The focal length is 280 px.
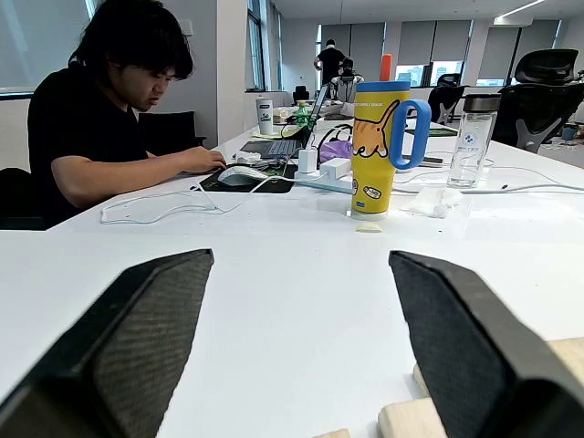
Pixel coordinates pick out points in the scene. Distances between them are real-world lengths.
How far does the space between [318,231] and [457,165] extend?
0.40m

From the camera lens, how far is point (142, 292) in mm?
62

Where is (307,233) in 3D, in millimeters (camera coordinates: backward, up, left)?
(-437, 9, -15)

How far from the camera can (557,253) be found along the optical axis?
1.188 feet

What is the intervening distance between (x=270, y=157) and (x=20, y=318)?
2.463ft

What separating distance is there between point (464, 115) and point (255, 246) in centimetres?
52.2

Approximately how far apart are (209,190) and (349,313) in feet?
1.61

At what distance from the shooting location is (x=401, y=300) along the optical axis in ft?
0.30

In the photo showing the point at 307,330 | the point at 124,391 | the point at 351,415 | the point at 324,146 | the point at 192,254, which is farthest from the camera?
the point at 324,146

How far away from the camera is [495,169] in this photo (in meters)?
0.73

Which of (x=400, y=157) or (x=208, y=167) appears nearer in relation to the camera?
(x=400, y=157)

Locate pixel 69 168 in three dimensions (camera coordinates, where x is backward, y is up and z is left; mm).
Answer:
(-589, 150, 486)

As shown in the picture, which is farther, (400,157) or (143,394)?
(400,157)

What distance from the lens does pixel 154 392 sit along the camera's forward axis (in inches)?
2.53

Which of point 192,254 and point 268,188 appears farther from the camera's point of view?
point 268,188

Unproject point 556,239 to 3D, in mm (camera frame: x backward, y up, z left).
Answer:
(-396, -1, -371)

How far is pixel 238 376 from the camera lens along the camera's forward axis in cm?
21.3

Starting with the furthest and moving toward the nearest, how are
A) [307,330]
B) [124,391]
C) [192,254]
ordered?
[307,330], [192,254], [124,391]

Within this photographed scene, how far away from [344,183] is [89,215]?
0.51 meters

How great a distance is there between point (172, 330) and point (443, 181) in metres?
0.72

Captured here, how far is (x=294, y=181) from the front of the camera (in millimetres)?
689

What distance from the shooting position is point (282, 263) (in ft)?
1.18

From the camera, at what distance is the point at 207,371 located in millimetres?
217
